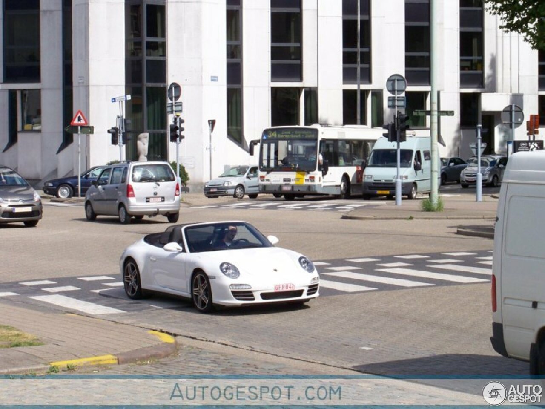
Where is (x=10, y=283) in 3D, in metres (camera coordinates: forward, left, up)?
(16.44, 4.54, -1.38)

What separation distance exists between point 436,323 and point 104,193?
19181mm

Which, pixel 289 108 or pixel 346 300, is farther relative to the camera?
pixel 289 108

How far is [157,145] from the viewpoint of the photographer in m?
53.1

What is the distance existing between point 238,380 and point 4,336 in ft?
10.6

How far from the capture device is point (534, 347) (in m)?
7.66

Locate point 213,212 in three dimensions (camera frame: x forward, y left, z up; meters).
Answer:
(33.62, 2.11, -0.29)

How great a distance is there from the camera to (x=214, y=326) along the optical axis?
1207 cm

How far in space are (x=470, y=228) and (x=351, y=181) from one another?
18.1m

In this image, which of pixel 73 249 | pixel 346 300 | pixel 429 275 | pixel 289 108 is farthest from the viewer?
pixel 289 108

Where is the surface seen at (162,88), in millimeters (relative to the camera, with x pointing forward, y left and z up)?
(52531, 6074, 6405)

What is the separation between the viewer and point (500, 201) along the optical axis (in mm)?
8219

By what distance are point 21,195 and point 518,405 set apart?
22444 millimetres

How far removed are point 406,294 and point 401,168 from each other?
86.3ft

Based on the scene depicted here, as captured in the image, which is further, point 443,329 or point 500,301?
point 443,329

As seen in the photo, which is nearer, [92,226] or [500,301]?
[500,301]

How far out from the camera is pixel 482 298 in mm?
13805

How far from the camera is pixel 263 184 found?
40906 mm

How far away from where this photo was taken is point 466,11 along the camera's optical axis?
6366 centimetres

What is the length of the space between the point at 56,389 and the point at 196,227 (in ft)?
20.2

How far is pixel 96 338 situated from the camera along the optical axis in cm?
1052

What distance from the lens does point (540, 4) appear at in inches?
1289

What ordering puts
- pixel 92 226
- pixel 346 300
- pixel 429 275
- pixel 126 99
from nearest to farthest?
pixel 346 300, pixel 429 275, pixel 92 226, pixel 126 99
